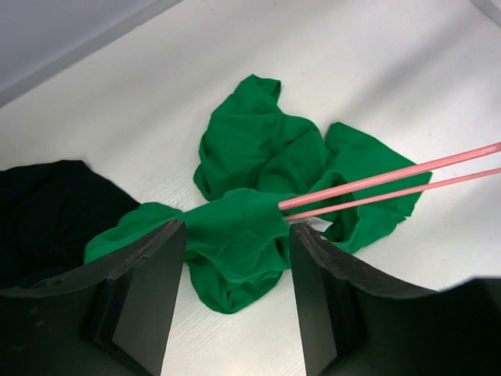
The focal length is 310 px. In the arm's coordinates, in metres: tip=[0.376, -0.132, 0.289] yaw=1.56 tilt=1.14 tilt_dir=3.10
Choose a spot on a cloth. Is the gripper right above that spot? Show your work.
Cloth: at (56, 205)
Spot straight below the gripper: (234, 255)
Error right in the image ≈ -0.228 m
Error up in the image ≈ 0.061 m
Image right, in the arm's axes = (cos(yaw), sin(yaw)) = (cos(1.56), sin(1.56)) = (0.011, 1.000)
Image up, in the arm's axes = (-sin(yaw), cos(yaw)) = (-1.000, 0.011)
Move = error right × image right + error up × image up = -0.228 × (0.011, 1.000) + 0.061 × (-1.000, 0.011) = (-0.064, -0.227) m
Target = tip + move = (0.376, -0.132) + (-0.064, -0.227) = (0.312, -0.359) m
Distance to move = √((-0.064)² + (-0.227)²) = 0.236 m
Lined up (within 0.02 m)? 0.236 ≥ 0.02, so no
